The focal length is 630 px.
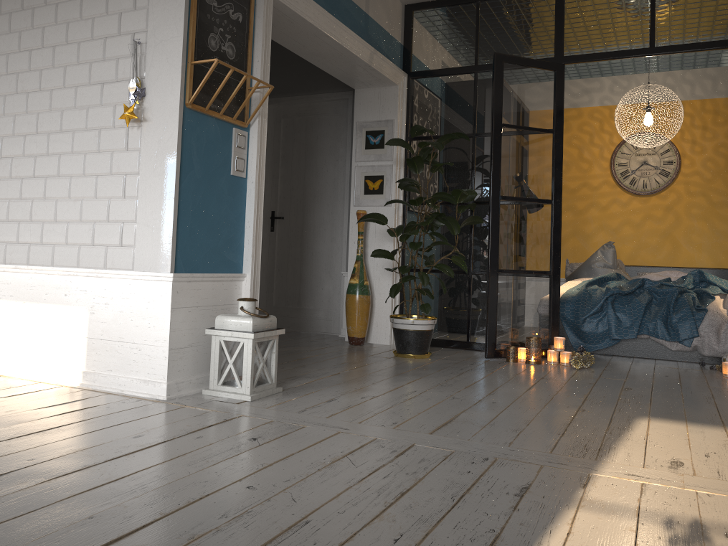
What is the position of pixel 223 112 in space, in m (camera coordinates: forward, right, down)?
(3.26, -0.73, -0.84)

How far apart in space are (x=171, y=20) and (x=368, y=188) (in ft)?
8.87

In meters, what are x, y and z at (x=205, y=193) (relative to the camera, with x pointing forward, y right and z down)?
(3.22, -0.81, -0.41)

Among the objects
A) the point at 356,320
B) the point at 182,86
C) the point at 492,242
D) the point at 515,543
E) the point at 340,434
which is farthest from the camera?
the point at 356,320

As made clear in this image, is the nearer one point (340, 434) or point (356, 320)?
point (340, 434)

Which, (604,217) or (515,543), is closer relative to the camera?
(515,543)

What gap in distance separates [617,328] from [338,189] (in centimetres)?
274

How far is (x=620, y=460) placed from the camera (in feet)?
7.69

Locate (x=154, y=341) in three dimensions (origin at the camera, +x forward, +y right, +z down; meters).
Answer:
(3.08, -1.01, 0.33)

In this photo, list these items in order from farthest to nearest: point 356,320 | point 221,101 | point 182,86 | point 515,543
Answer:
point 356,320 > point 221,101 > point 182,86 > point 515,543

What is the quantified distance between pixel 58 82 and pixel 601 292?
432 cm

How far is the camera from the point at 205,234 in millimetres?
3238

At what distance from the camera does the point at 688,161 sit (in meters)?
6.94

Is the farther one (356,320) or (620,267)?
(620,267)

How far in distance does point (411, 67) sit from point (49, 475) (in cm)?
450

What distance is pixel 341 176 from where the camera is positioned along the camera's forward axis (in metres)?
6.02

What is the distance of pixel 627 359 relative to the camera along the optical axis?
5097 mm

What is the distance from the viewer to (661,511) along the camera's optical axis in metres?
1.86

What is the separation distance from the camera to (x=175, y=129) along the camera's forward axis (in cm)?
301

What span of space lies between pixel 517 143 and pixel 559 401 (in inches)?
87.5

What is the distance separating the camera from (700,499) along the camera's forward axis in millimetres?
1970

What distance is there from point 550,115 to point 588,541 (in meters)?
3.88

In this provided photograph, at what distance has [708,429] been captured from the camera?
9.39ft
